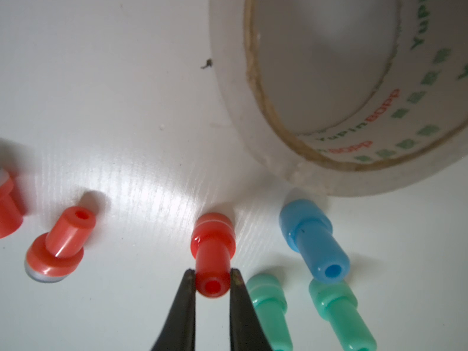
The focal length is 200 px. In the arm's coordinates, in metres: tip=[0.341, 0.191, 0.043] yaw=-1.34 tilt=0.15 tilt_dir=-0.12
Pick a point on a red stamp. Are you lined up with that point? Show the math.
Red stamp: at (213, 242)
Going straight down, the gripper lands at: (214, 283)
Offset right in the picture: about 0.000 m
Offset up in the picture: about 0.013 m
Picture right, in the arm's axes = (cos(yaw), sin(yaw)) = (cos(-1.34), sin(-1.34)) = (0.229, -0.973)
Picture up, in the arm's axes = (-sin(yaw), cos(yaw)) = (0.973, 0.229)
Move = offset right * picture right + offset up * picture up = 0.000 * (0.229, -0.973) + 0.013 * (0.973, 0.229) = (0.013, 0.003) m
New position = tip + move = (0.341, 0.191) + (0.013, 0.003) = (0.354, 0.194) m
Distance to move = sqrt(0.013^2 + 0.003^2) = 0.013 m
Lined up (within 0.02 m)? 0.013 < 0.02, so yes
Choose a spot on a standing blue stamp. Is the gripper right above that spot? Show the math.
Standing blue stamp: at (312, 239)
Going straight down, the gripper lands at: (214, 283)
Offset right in the picture: about 0.052 m
Offset up in the picture: about 0.015 m
Picture right, in the arm's axes = (cos(yaw), sin(yaw)) = (cos(-1.34), sin(-1.34)) = (0.229, -0.973)
Picture up, in the arm's axes = (-sin(yaw), cos(yaw)) = (0.973, 0.229)
Move = offset right * picture right + offset up * picture up = 0.052 * (0.229, -0.973) + 0.015 * (0.973, 0.229) = (0.027, -0.047) m
New position = tip + move = (0.341, 0.191) + (0.027, -0.047) = (0.368, 0.144) m
Distance to move = sqrt(0.027^2 + (-0.047)^2) = 0.054 m
Lined up (within 0.02 m)? 0.054 >= 0.02, so no
